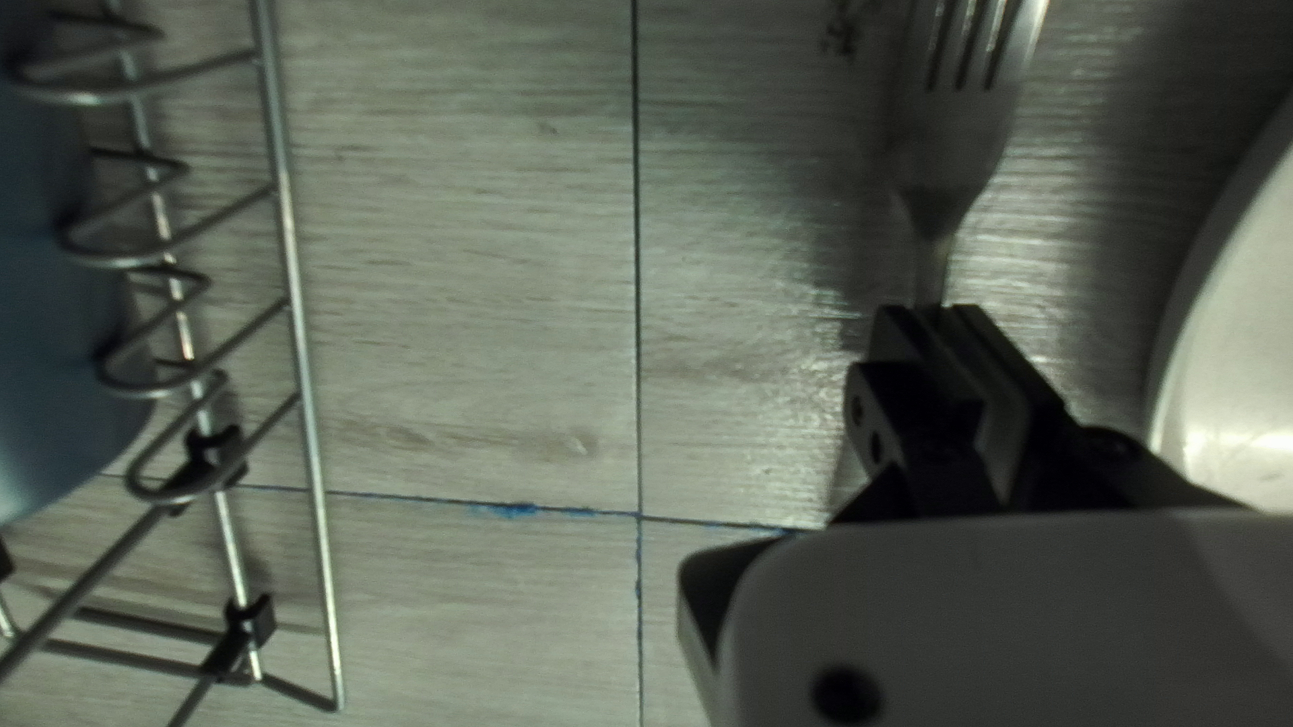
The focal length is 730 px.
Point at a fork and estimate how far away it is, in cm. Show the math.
Position in the image: (972, 36)
Opposite edges: (887, 125), (999, 158)
Span in pixels = √((999 - 887)² + (158 - 125)²) = 117 px
Physical span ≈ 2.2 cm
Depth = focal length × physical span / span in pixels = 730 × 2.2 / 117 = 13.7 cm
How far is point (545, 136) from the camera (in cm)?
15.1
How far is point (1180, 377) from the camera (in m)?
0.155
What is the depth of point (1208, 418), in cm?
16.3
